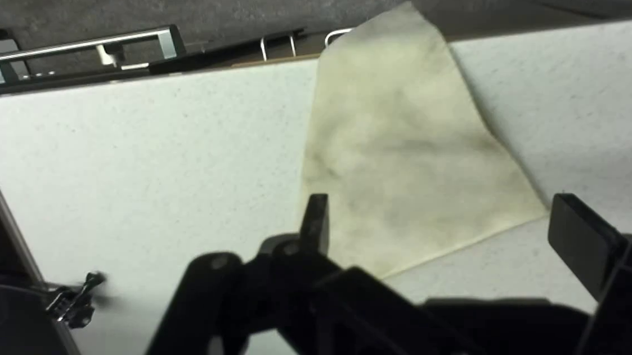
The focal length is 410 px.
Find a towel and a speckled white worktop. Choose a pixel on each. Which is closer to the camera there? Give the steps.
Towel: at (400, 165), depth ≈ 34.8 cm
Speckled white worktop: at (183, 176), depth ≈ 41.9 cm
Compare the depths: 34.8 < 41.9
Closer to the camera: towel
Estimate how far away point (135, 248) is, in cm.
47.9
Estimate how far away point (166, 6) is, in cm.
139.3
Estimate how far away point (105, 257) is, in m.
0.499
